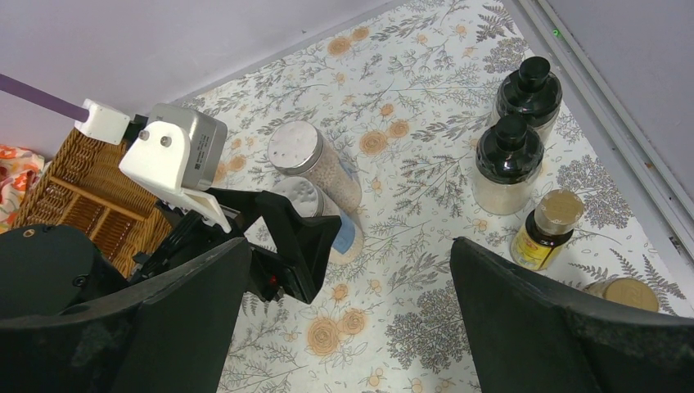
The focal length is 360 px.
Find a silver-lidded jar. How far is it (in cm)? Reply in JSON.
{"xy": [302, 155], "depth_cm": 34.5}
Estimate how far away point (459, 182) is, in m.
0.444
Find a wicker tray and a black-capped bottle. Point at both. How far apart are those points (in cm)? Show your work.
Wicker tray: pixel (85, 196), depth ≈ 57.4 cm
Black-capped bottle: pixel (529, 94), depth ≈ 33.4 cm
Difference in the image plane ≈ 61.1 cm
Depth difference = 57.4 − 33.4 = 24.0 cm
Distance = √(difference in the image plane² + depth difference²) = √(61.1² + 24.0²) = 65.6 cm
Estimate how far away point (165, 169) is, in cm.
18.7
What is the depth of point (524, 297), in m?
0.086
